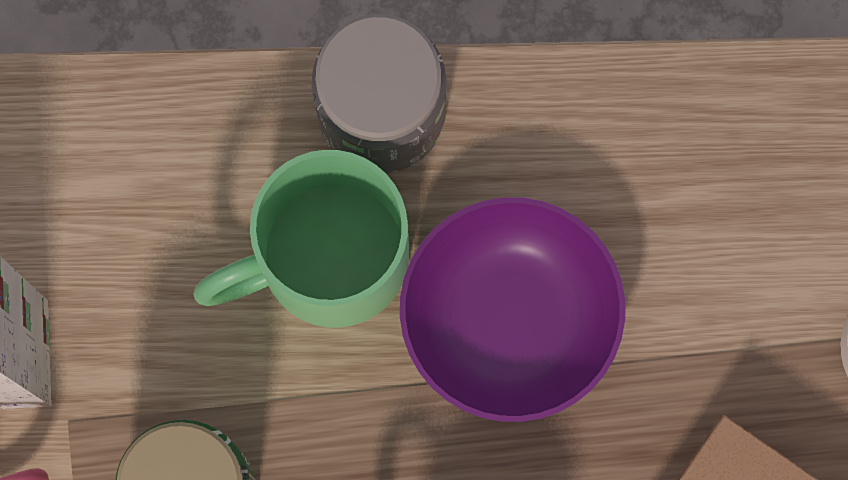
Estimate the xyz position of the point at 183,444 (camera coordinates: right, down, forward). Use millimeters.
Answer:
(-118, 100, 1527)

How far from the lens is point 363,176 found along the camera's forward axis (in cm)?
158.2

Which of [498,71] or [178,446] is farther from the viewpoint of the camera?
[498,71]

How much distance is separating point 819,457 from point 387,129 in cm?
29.1

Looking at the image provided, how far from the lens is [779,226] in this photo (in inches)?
64.44

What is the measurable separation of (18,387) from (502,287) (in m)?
0.270

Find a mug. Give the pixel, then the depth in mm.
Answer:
(322, 242), 1632 mm

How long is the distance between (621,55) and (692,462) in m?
0.224

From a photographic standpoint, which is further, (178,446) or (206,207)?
(206,207)

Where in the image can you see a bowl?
(512, 309)

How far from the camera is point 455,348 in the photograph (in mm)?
1621

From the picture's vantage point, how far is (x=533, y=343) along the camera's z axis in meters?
1.623

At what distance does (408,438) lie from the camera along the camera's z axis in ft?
5.318

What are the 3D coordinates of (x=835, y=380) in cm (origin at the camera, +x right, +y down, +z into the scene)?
(21.5, 7.3, 162.4)

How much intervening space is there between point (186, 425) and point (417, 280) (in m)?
0.155

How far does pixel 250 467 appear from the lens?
5.247 ft

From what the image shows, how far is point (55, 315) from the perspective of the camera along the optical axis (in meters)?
1.632

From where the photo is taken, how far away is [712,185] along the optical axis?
164.0 cm
